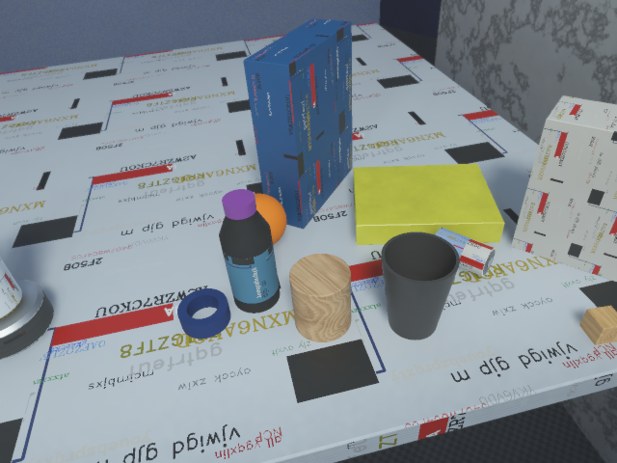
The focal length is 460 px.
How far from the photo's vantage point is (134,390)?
1.372ft

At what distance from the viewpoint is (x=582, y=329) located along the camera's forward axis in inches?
17.20

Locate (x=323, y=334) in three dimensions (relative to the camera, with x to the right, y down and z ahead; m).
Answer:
(0.014, 0.097, 0.437)

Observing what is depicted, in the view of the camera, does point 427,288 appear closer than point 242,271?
Yes

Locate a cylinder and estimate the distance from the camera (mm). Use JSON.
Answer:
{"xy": [321, 297], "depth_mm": 406}

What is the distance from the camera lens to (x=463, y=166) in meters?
0.618

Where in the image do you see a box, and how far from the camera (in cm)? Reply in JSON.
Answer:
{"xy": [303, 115], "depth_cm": 50.7}

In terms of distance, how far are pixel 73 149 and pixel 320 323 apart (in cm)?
60.0

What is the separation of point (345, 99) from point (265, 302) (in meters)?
0.289

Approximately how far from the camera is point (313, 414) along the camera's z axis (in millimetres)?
389

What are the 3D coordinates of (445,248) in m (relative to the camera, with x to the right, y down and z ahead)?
(0.124, 0.015, 0.418)

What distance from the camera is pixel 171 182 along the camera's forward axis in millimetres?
691

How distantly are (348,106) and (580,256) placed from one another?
1.077ft

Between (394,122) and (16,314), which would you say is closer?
(16,314)

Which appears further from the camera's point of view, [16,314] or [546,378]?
[16,314]

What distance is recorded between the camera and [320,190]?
0.601 metres

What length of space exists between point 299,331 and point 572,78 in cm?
77.2

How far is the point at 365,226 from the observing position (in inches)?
21.03

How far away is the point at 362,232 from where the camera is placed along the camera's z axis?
0.541 metres
